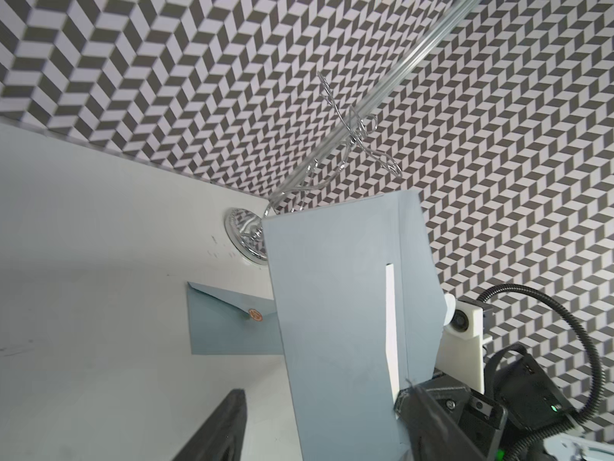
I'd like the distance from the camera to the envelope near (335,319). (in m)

0.16

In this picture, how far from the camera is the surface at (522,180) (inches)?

24

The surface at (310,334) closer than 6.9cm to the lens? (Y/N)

N

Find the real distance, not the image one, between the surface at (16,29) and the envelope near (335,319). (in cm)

45

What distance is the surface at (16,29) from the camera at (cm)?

31

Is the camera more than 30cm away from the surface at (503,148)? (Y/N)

Y

